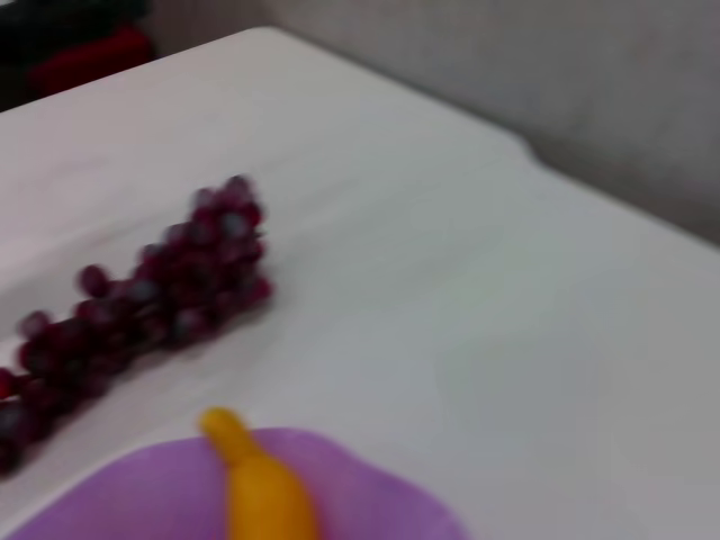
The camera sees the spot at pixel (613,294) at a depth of 0.461 m.
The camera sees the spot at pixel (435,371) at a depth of 0.413 m.
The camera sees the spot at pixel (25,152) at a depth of 0.638 m.
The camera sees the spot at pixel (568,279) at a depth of 0.473 m.
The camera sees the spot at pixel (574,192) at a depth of 0.551 m.
